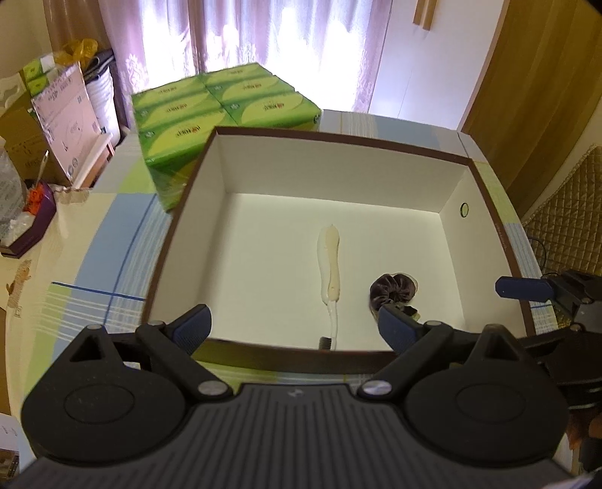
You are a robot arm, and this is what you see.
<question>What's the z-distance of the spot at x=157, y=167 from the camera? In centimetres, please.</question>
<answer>approx. 30.8cm</answer>
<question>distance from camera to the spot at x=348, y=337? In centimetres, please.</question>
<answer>approx. 29.4cm</answer>
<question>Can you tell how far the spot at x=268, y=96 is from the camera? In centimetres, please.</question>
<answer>approx. 40.1cm</answer>
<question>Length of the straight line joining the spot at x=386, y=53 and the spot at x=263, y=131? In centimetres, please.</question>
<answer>approx. 111.7cm</answer>
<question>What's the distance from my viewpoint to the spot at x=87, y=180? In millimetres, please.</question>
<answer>approx. 900mm</answer>
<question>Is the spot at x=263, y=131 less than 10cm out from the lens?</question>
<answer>nope</answer>
